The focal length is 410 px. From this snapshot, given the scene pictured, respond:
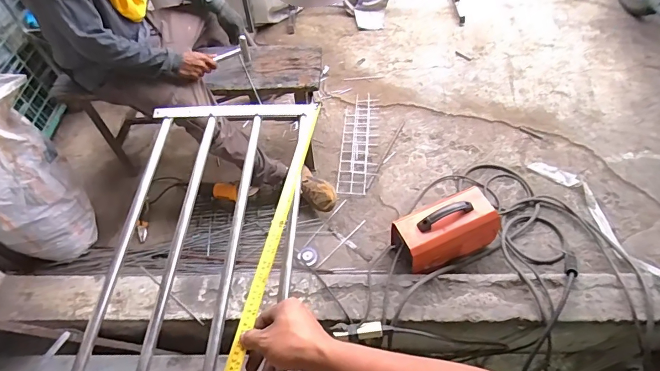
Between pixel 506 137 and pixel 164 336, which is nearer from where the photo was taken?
pixel 164 336

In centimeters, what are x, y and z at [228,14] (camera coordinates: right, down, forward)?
(-36.9, -62.5, 148.1)

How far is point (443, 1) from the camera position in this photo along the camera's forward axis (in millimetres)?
2256

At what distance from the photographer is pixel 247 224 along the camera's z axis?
59.86 inches

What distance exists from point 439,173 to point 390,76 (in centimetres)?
61.3

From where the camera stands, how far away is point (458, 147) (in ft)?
5.52

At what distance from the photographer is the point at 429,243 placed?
1214 millimetres

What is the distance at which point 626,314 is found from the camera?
1111mm

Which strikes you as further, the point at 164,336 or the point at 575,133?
the point at 575,133

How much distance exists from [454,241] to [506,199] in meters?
0.38

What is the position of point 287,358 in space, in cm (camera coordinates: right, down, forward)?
(-5.2, 21.4, 51.0)

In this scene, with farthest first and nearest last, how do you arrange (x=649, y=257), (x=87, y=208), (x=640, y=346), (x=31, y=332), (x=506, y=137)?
(x=506, y=137) > (x=87, y=208) > (x=649, y=257) > (x=640, y=346) > (x=31, y=332)

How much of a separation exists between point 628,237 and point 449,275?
2.170 feet

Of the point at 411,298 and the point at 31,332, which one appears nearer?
the point at 31,332

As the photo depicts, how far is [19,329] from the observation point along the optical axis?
696 millimetres

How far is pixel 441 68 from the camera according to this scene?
1.98 metres

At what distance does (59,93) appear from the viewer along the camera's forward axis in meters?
1.42

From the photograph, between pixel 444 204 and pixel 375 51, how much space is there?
3.572ft

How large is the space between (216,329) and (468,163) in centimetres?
128.1

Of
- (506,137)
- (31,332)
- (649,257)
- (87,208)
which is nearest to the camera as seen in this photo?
(31,332)

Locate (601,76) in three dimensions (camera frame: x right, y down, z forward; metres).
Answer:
(1.263, -0.505, 1.846)

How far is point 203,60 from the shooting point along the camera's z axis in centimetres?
130.6

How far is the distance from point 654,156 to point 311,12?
69.63 inches
